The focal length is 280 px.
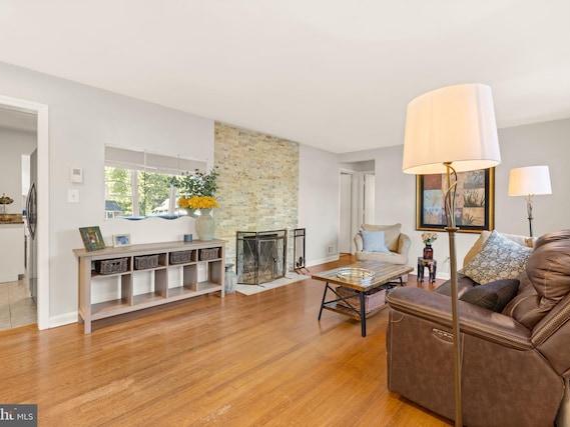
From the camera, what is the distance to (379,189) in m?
5.68

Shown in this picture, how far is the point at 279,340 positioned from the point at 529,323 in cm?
183

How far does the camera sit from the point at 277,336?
104 inches

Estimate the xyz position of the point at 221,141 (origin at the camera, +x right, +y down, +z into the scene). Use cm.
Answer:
(-93, -107, 424)

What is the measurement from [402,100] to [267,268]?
3063mm

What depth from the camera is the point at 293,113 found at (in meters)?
3.77

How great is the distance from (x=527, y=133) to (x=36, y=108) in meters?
6.06

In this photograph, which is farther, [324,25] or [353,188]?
[353,188]

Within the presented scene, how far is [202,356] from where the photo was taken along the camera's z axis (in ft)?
7.51

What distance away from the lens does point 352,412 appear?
1.67 m

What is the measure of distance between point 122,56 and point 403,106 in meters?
2.97

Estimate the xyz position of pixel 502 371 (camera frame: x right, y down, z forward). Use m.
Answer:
(1.04, 0.75, 1.34)

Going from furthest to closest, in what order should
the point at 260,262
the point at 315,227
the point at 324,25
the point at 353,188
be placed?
the point at 353,188, the point at 315,227, the point at 260,262, the point at 324,25

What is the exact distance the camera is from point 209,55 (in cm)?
235

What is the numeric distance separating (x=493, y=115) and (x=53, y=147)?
3.55 metres

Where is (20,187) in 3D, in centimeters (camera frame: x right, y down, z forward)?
(-435, -43, 474)

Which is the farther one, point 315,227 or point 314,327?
point 315,227

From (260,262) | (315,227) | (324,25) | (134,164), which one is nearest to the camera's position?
(324,25)

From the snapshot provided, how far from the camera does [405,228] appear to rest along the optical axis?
17.5 feet

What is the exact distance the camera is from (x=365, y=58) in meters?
2.33

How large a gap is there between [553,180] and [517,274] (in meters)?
2.76

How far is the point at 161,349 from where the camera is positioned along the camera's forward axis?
7.88ft

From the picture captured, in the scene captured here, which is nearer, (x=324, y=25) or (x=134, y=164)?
(x=324, y=25)
